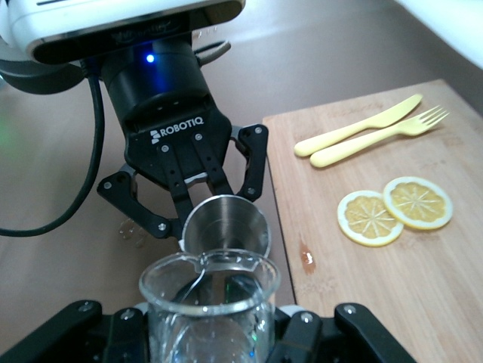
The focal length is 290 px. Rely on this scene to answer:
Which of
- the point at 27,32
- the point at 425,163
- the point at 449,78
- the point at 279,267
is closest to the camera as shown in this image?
the point at 27,32

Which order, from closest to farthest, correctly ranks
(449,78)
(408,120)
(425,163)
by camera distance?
(425,163), (408,120), (449,78)

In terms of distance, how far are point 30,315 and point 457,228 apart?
1.388ft

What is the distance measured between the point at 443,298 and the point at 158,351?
22.4cm

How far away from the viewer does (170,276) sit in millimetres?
132

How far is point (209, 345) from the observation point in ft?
0.323

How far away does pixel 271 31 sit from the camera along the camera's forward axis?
60.3 centimetres

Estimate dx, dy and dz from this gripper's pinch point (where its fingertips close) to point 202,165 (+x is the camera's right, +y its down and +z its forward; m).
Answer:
(-0.016, -0.072, 0.033)

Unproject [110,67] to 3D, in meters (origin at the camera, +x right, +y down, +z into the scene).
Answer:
(-0.087, -0.076, 0.190)

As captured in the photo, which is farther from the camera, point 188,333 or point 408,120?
point 408,120

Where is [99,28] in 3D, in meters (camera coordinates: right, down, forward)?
(-0.070, -0.075, 0.141)

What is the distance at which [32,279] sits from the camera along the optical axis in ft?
1.088

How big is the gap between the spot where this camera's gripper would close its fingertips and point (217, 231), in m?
0.038

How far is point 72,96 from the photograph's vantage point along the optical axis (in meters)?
0.609

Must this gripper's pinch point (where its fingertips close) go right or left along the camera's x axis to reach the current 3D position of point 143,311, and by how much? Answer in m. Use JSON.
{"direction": "left", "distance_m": 0.028}

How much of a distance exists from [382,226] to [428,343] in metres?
0.094

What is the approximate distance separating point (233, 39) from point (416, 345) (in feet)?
1.977

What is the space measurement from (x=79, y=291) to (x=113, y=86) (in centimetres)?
23.1

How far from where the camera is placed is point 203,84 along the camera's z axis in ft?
0.659

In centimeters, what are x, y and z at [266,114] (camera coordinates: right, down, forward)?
(3.5, -10.1, 43.1)

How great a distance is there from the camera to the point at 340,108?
1.248ft

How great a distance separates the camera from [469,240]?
242mm

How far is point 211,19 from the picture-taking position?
17.3cm

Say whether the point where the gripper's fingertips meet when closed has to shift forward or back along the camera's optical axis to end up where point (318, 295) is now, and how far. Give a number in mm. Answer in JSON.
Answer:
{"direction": "forward", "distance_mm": 75}

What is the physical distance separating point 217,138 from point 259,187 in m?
0.045

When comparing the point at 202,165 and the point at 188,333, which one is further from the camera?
the point at 202,165

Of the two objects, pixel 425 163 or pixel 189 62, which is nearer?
pixel 189 62
